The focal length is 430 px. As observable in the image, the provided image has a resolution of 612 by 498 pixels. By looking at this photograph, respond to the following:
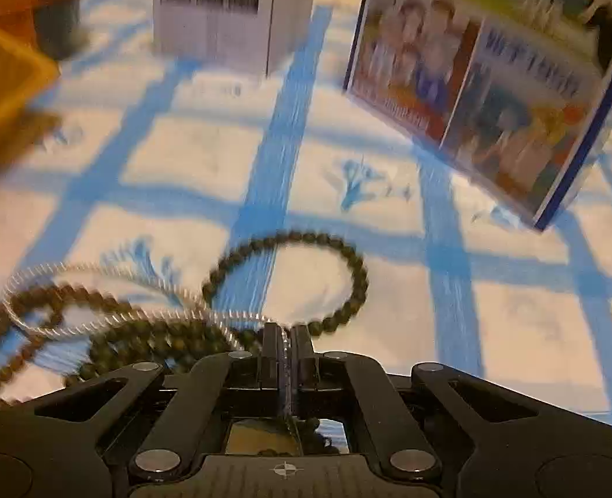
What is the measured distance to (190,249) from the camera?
0.763 ft

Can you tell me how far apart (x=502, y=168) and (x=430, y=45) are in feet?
0.36

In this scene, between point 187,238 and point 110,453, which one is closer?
point 110,453

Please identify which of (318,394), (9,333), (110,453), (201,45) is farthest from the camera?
(201,45)

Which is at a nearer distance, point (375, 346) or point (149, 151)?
point (375, 346)

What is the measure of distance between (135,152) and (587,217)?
37.1cm

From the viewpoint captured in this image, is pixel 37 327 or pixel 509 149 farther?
pixel 509 149

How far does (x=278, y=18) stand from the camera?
0.37m

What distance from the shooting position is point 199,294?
0.21 m

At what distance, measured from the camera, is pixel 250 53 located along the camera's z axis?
38.3 cm

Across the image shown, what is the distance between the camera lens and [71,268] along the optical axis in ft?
0.69

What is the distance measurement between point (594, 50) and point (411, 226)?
173 millimetres

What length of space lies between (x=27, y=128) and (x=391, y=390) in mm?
349

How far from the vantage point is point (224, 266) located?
227mm

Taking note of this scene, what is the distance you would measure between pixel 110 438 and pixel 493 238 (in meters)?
0.27

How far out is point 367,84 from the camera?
0.37 m

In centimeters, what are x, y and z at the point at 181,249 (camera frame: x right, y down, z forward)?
(-6.8, 0.0, 23.2)

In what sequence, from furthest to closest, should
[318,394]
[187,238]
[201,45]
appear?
[201,45]
[187,238]
[318,394]

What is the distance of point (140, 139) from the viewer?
298mm

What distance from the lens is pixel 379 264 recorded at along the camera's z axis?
0.809ft

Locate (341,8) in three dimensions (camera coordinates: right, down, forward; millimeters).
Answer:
(62, -390, 630)

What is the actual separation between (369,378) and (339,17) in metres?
0.62

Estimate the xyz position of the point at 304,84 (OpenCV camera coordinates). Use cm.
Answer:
(-0.1, -15.8, 39.6)
